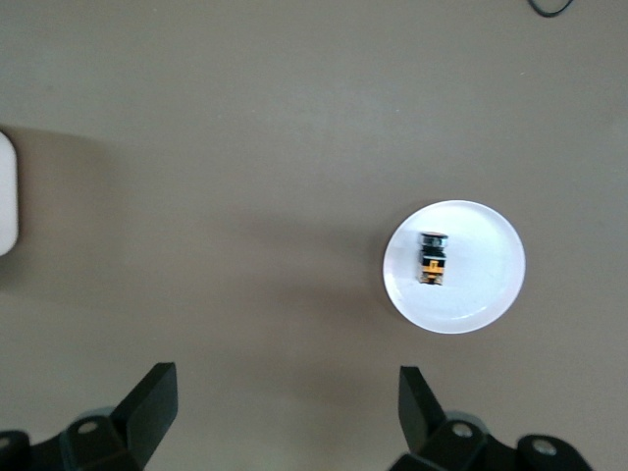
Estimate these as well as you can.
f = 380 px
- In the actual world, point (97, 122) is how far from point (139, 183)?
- Approx. 4.1 in.
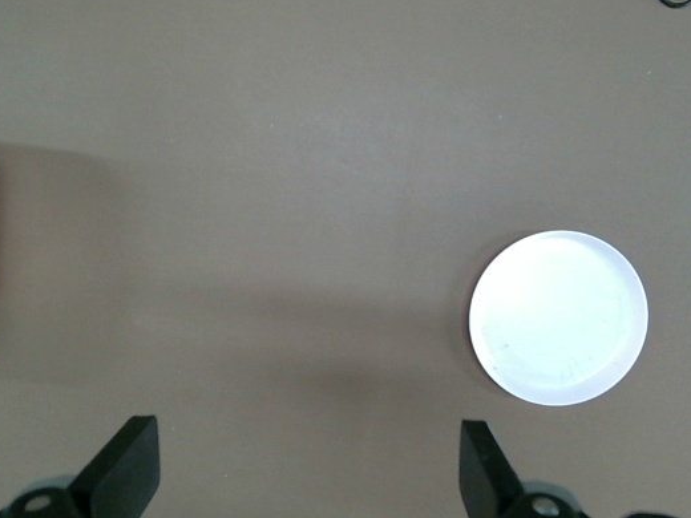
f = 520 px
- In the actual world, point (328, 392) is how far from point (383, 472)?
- Approx. 4.3 in.
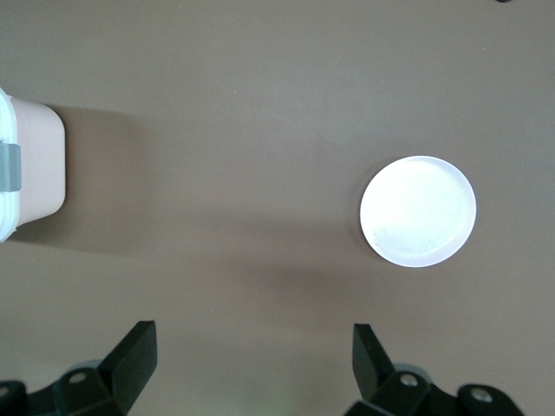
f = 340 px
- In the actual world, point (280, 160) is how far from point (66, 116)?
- Approx. 15.2 in.
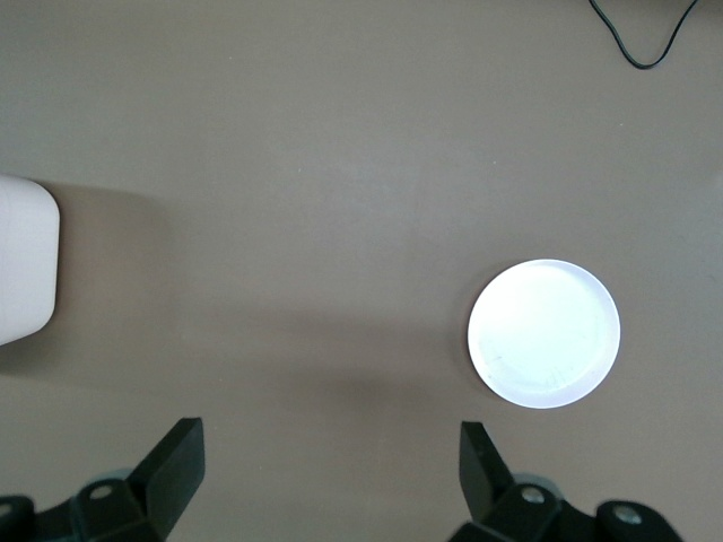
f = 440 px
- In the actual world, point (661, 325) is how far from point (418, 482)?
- Approx. 14.5 in.
